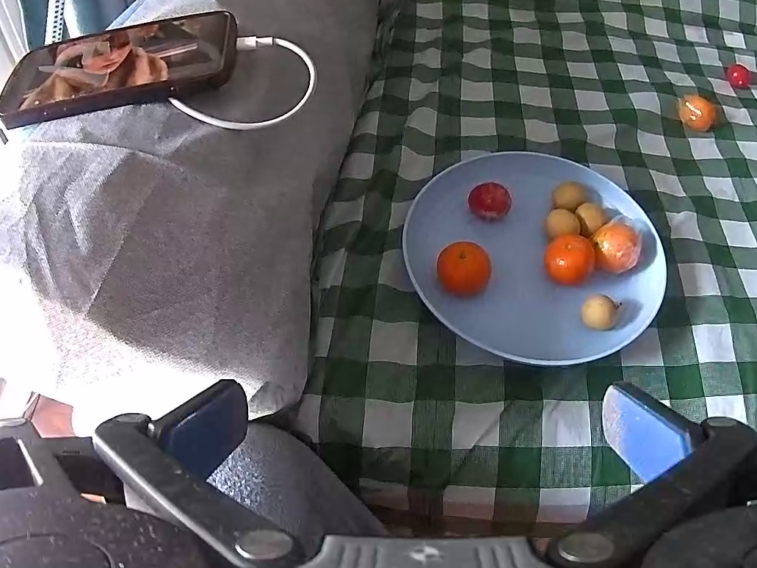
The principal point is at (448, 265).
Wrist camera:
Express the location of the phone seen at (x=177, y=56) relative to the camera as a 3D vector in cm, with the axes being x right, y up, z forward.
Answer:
-14.6, 11.4, 28.0
